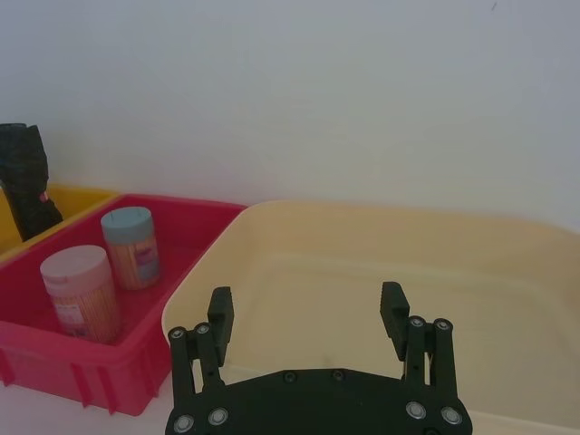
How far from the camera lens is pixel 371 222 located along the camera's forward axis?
40.6 centimetres

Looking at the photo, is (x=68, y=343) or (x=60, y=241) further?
(x=60, y=241)

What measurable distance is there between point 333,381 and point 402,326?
5.2 centimetres

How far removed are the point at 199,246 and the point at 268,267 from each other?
0.10 m

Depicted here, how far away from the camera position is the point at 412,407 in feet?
0.34

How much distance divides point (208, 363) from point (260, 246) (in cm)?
29.4

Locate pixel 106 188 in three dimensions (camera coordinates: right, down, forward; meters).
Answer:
(-0.258, -0.041, 0.495)

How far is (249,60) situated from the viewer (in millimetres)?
372

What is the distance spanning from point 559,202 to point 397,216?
15.6 centimetres

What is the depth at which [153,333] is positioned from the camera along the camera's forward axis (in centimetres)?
24.7

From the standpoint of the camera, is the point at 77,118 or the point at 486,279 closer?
the point at 486,279

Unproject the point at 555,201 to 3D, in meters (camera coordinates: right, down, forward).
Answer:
(0.262, -0.016, 0.350)

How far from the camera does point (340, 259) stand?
43.2cm

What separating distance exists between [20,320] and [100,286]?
0.335ft

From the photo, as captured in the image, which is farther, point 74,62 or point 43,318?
point 74,62

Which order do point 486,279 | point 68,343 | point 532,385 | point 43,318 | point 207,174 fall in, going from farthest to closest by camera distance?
point 207,174, point 486,279, point 43,318, point 532,385, point 68,343

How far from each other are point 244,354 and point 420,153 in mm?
262

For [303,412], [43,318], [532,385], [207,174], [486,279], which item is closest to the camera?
[303,412]

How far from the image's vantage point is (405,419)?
0.10 meters

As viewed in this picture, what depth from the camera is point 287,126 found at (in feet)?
1.29

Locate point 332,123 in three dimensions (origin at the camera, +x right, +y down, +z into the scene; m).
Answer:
(0.043, -0.100, 0.379)

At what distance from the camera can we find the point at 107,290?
0.30m

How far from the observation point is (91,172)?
1.608 feet
